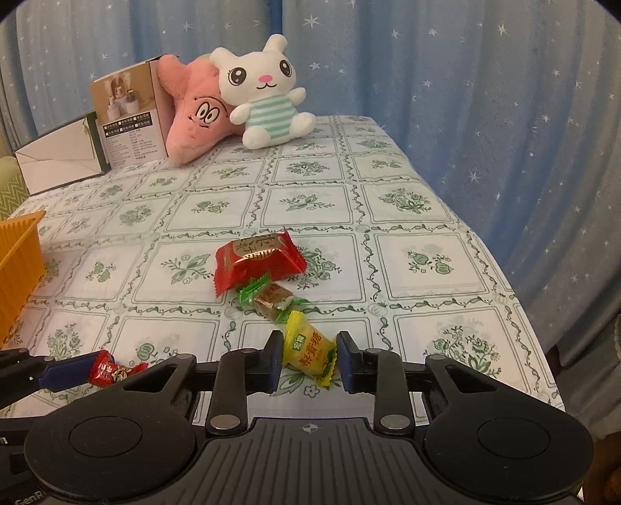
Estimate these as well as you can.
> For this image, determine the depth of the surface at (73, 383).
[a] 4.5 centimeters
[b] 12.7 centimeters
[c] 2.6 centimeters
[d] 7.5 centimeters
[b] 12.7 centimeters
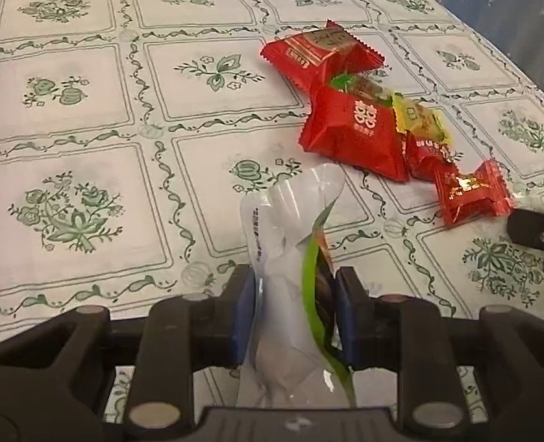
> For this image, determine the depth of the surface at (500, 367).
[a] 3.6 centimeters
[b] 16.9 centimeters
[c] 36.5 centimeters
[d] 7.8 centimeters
[d] 7.8 centimeters
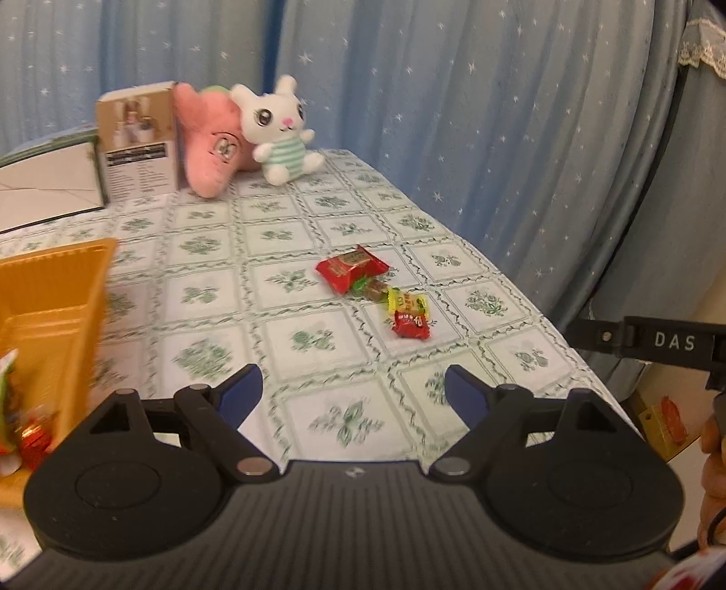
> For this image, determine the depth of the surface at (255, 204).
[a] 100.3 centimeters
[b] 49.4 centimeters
[b] 49.4 centimeters
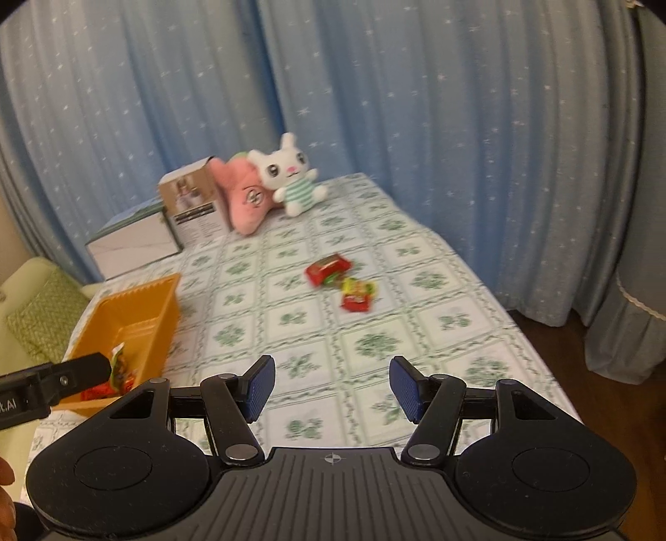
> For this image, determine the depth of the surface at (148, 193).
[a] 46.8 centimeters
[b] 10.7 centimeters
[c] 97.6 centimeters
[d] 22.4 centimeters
[c] 97.6 centimeters
